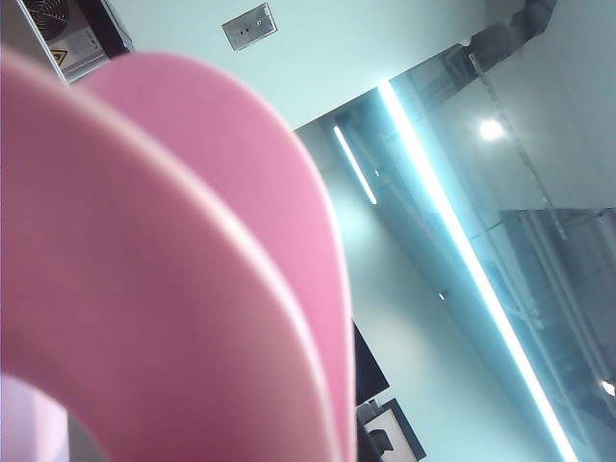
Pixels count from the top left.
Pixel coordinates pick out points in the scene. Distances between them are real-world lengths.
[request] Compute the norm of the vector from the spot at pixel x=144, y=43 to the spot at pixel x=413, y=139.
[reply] 2.31 m
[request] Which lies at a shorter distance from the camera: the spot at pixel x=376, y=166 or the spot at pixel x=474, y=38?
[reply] the spot at pixel x=474, y=38
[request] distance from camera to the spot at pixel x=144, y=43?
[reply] 1.74 m
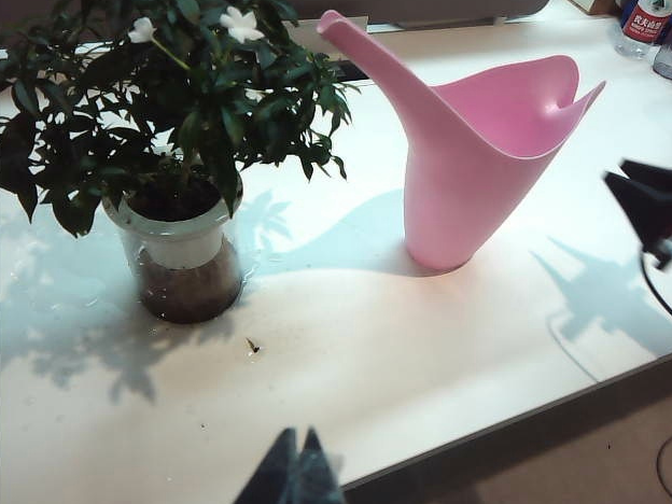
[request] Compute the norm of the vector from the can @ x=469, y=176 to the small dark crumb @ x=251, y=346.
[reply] 0.26 m
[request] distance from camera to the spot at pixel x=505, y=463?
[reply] 1.09 m
